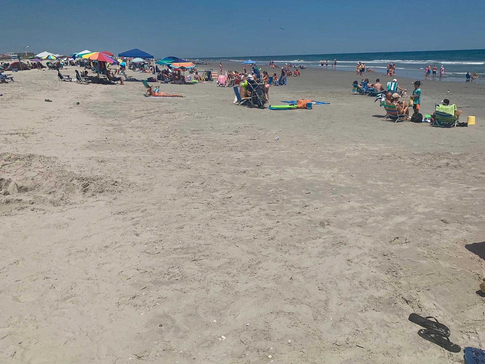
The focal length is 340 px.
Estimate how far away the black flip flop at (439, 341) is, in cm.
267.6
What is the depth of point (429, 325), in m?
2.838
